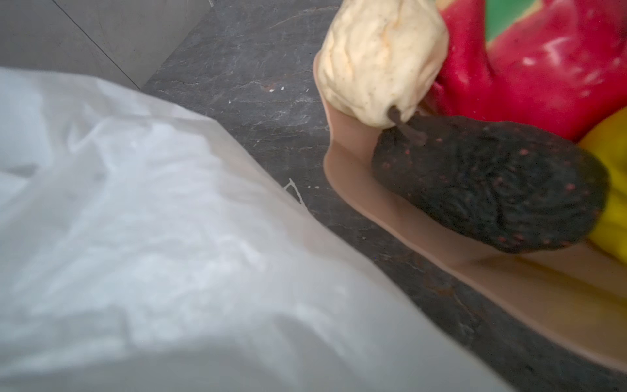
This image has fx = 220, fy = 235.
Which is further off, pixel (287, 171) or pixel (501, 69)? pixel (287, 171)
Estimate how far from the lens pixel (361, 106) is. I need it in inches. No need to be exact. Just the number. 4
Along the viewing direction, how far away is pixel (217, 46) in inches? No need to be exact. Just the number. 14
How far is pixel (362, 240) from me, looking through this camera in inches? No need to be exact. Just the number. 6
In this image, is pixel (203, 87) over 6 in away from the camera? Yes.
What's the spatial distance between pixel (269, 72) and pixel (361, 106) in inches? No need to be exact. Just the number. 9
Depth to pixel (269, 72), please. I need it in inches. No need to be exact. Just the number. 11
